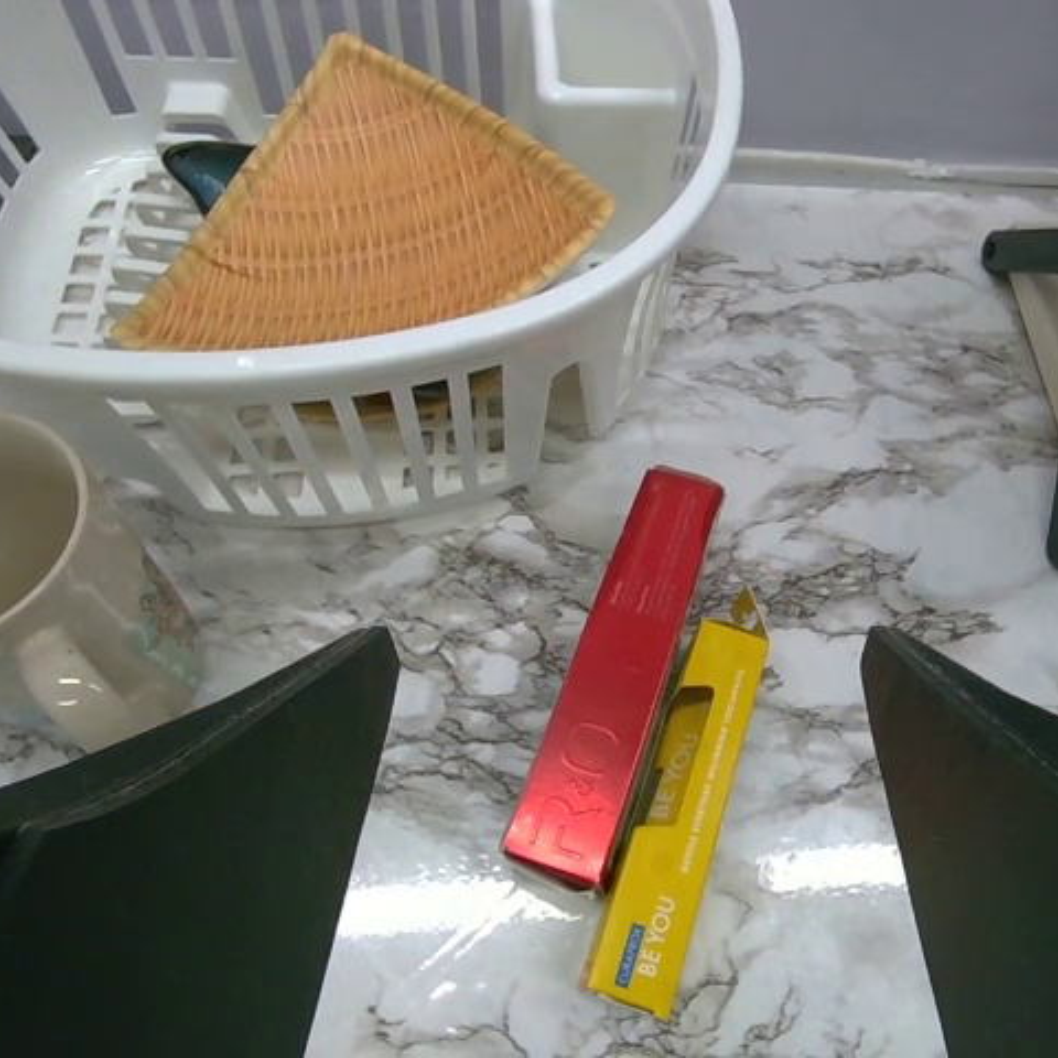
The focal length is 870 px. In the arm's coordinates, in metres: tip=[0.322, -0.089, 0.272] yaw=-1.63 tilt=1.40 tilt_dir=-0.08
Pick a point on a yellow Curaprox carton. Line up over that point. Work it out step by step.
Yellow Curaprox carton: at (646, 920)
Going straight down, the gripper lands at: (582, 862)
Error right in the image ~ 0.025 m
Error up in the image ~ -0.020 m
Image right, in the arm's axes = (cos(yaw), sin(yaw)) = (cos(-1.63), sin(-1.63)) = (-0.059, -0.998)
Image up, in the arm's axes = (-sin(yaw), cos(yaw)) = (0.998, -0.059)
Move = error right * image right + error up * image up = 0.025 * (-0.059, -0.998) + (-0.020) * (0.998, -0.059) = (-0.021, -0.024) m
New position = tip + move = (0.322, -0.089) + (-0.021, -0.024) = (0.301, -0.113) m
Length of the move = sqrt((-0.021)**2 + (-0.024)**2) = 0.032 m
Lined up before the move (within 0.02 m)? 0.032 >= 0.02, so no
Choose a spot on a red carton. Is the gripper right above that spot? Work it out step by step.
Red carton: at (578, 794)
Going straight down, the gripper lands at: (582, 862)
Error right in the image ~ -0.002 m
Error up in the image ~ 0.025 m
Image right, in the arm's axes = (cos(yaw), sin(yaw)) = (cos(-1.63), sin(-1.63)) = (-0.059, -0.998)
Image up, in the arm's axes = (-sin(yaw), cos(yaw)) = (0.998, -0.059)
Move = error right * image right + error up * image up = -0.002 * (-0.059, -0.998) + 0.025 * (0.998, -0.059) = (0.025, 0.001) m
New position = tip + move = (0.322, -0.089) + (0.025, 0.001) = (0.347, -0.088) m
Length of the move = sqrt(0.025**2 + 0.001**2) = 0.025 m
Lined up (within 0.02 m)? 0.025 >= 0.02, so no
